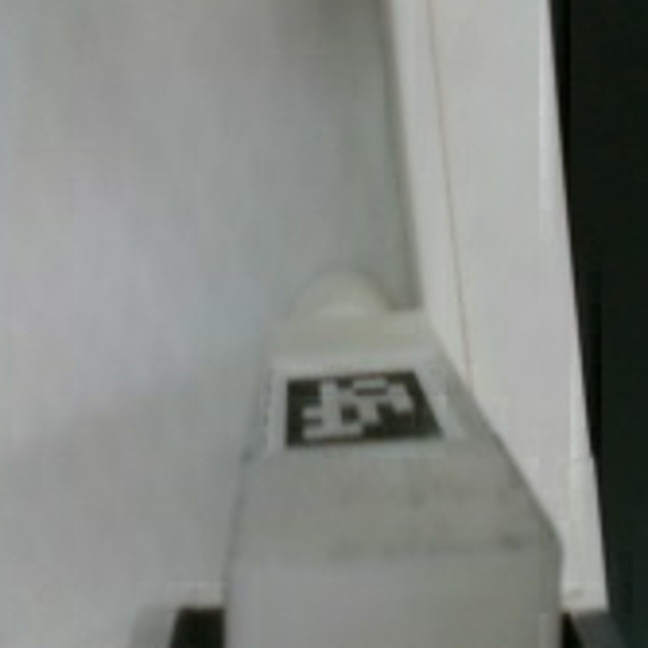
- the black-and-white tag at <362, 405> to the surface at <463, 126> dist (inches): 1.7
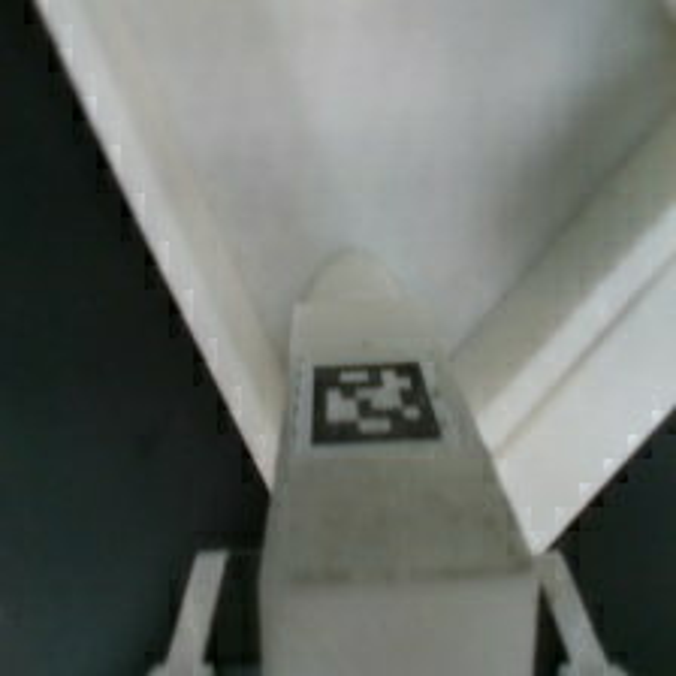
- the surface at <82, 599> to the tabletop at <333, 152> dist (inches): 4.5
